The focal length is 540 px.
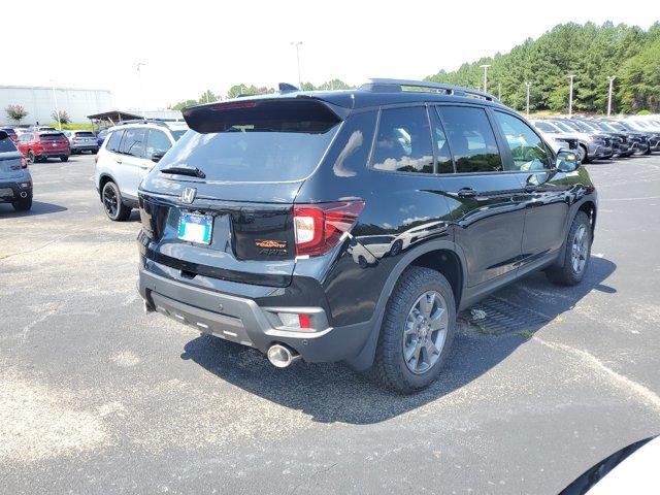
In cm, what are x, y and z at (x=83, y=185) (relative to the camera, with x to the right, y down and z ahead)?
(-781, -197, 1698)

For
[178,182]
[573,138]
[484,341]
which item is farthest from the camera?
[573,138]

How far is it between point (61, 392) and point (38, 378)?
1.03 ft

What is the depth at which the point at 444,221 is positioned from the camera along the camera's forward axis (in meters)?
3.46

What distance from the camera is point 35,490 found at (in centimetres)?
259

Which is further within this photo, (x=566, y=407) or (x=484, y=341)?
(x=484, y=341)

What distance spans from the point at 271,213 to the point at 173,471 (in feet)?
4.60

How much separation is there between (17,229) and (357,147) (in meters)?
8.49

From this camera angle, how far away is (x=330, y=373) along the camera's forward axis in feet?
12.3

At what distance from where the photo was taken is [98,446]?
2945mm

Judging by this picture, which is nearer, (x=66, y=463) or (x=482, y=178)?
(x=66, y=463)

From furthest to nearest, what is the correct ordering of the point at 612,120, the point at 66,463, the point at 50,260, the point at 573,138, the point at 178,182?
the point at 612,120, the point at 573,138, the point at 50,260, the point at 178,182, the point at 66,463

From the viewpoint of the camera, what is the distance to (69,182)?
18016mm

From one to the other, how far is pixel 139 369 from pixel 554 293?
3.98m

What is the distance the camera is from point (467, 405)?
331cm

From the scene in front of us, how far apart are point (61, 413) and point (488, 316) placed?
3461 mm

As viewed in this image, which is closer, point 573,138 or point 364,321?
point 364,321

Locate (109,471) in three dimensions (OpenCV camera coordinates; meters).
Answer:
(-1.12, 1.14, 2.73)

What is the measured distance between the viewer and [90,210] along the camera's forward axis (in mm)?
11461

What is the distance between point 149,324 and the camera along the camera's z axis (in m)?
4.70

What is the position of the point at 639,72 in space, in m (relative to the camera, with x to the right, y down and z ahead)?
(45.87, -25.87, 79.50)

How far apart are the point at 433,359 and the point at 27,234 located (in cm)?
781

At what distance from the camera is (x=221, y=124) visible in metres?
3.51
